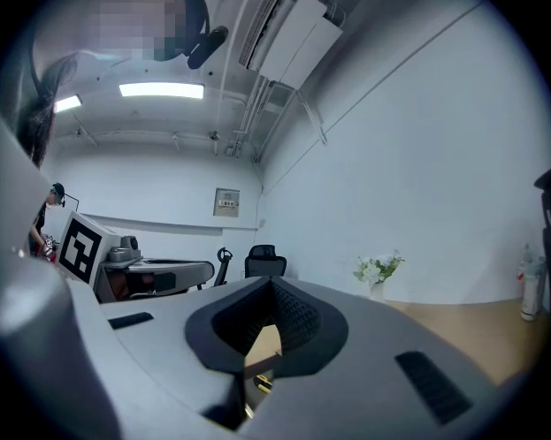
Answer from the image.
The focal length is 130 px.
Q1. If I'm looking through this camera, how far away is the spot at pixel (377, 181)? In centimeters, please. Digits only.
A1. 70.7

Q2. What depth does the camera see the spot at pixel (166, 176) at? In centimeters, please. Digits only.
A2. 200.5

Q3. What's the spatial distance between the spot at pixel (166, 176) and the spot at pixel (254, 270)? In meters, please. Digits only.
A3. 2.337

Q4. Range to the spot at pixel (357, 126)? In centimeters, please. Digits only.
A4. 79.0

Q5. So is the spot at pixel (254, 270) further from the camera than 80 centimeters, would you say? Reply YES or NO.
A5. YES.

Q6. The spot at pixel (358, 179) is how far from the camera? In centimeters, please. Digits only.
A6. 83.3

